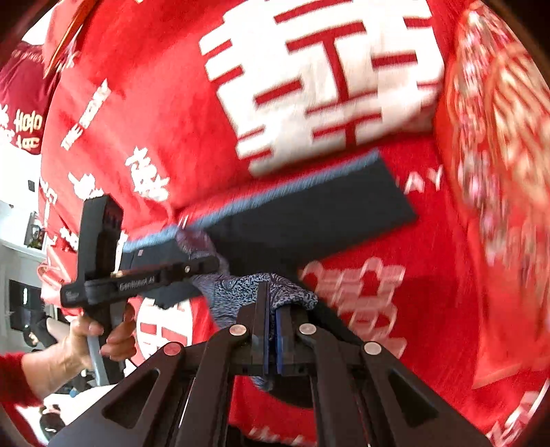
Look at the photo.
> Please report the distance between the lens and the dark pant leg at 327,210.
About 311 mm from the camera.
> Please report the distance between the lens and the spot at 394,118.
About 251 mm from the camera.
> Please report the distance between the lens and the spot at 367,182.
About 289 mm from the camera.
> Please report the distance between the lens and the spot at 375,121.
About 262 mm from the camera.
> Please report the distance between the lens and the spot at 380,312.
About 229 mm from the camera.
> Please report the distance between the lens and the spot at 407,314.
About 211 mm from the camera.
